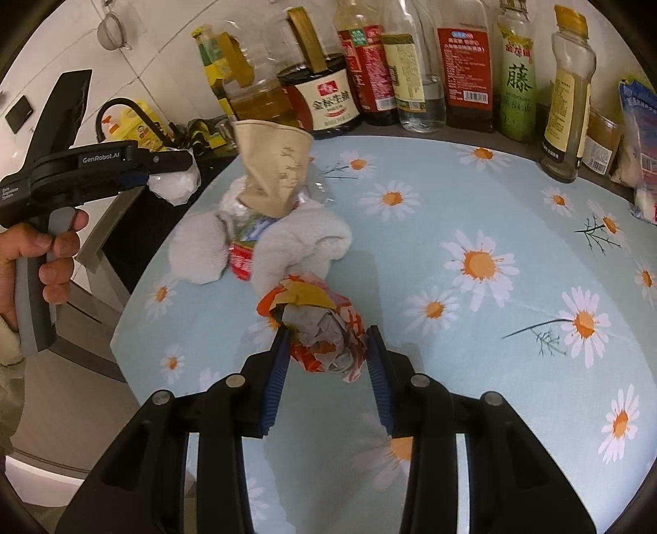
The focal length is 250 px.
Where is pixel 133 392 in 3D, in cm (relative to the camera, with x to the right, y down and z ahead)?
(-22.6, 14.1, 20.6)

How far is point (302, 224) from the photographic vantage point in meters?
0.177

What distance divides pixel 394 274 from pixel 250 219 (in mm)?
153

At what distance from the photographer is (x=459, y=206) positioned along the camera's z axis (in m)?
0.198

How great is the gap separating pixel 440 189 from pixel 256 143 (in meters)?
0.171

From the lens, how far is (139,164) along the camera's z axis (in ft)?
0.442

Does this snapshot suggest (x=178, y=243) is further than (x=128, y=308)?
No

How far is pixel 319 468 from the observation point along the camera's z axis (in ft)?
0.418

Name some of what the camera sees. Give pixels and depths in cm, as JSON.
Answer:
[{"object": "bag", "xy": [175, 182], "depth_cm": 17.9}, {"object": "rag", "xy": [303, 242], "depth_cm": 17.0}, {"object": "crumpled orange-red wrapper ball", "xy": [325, 328], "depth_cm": 10.9}]

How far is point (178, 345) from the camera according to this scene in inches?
8.56

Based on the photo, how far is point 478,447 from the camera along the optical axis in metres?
0.052

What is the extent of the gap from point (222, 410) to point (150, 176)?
20.2cm

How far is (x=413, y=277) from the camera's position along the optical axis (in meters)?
0.180

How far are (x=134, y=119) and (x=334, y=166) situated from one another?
2.192ft

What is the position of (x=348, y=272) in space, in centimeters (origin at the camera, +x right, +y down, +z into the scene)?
(1.8, 0.0, 20.0)

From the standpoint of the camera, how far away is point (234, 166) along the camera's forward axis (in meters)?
0.374

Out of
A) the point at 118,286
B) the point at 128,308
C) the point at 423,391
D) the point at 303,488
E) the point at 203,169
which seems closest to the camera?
the point at 423,391

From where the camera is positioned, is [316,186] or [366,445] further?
[316,186]
